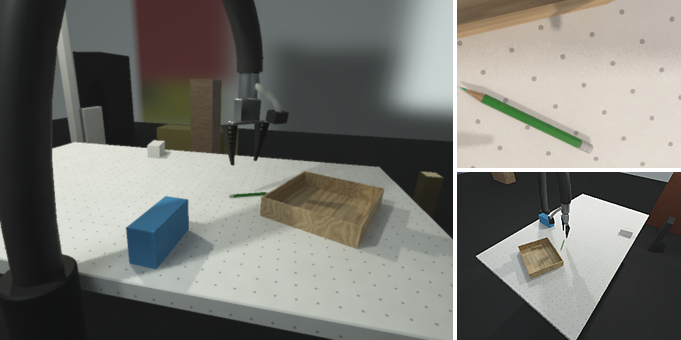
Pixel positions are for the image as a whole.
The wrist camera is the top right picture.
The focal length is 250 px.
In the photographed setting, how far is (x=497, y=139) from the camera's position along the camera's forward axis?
0.185m

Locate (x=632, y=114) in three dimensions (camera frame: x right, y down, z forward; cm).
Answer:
(4.7, 2.4, 20.0)

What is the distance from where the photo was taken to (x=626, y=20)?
187mm

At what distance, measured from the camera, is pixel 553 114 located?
0.189 meters

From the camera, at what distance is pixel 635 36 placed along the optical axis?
0.190m

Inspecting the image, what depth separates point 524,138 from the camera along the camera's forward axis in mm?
188

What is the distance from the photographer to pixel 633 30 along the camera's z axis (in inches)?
7.45

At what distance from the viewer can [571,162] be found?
19.8cm

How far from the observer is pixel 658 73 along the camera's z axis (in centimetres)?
19.8

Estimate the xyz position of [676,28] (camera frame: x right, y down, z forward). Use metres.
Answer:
(0.078, -0.041, 0.195)

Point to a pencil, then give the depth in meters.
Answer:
(531, 121), 0.180 meters
